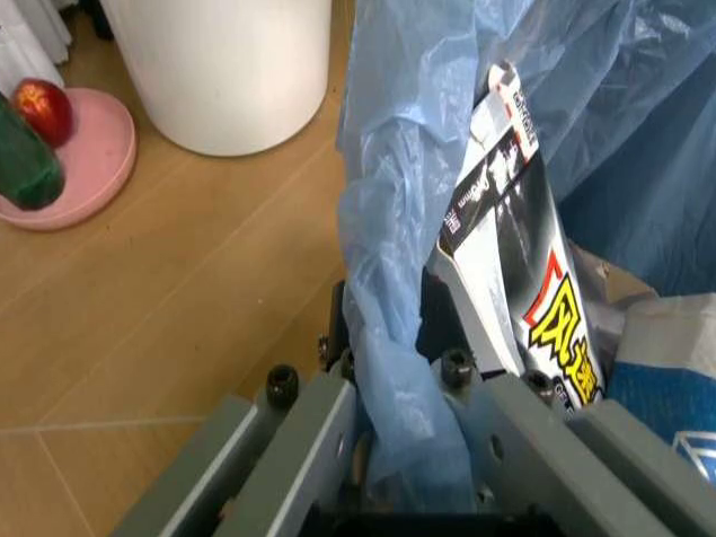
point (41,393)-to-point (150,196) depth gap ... 12.8 centimetres
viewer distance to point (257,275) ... 54.2 centimetres
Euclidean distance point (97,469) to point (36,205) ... 30.9 centimetres
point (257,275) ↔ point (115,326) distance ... 19.3 centimetres
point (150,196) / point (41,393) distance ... 24.7 centimetres
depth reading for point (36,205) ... 52.7 centimetres
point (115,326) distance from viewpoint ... 49.3 centimetres
